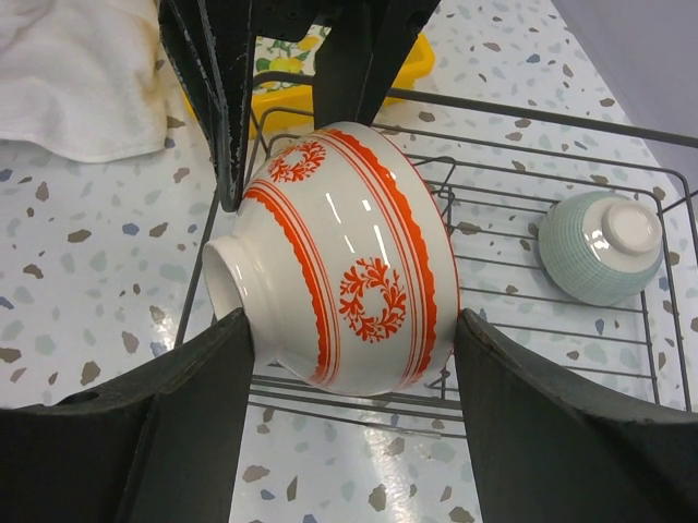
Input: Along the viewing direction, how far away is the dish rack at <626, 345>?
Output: 0.407 meters, roughly.
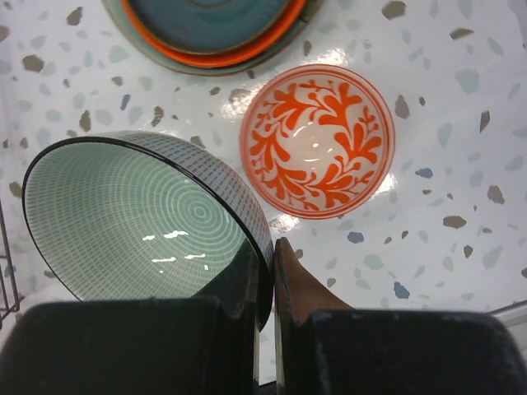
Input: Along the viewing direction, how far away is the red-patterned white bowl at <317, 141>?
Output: 0.285 meters, roughly.
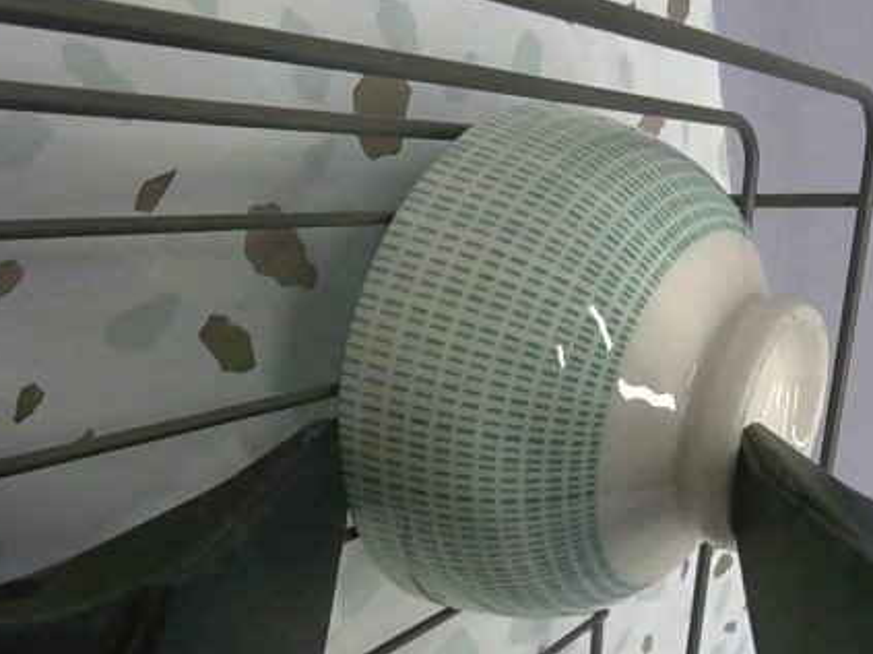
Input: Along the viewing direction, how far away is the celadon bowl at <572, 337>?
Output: 0.126 meters, roughly.
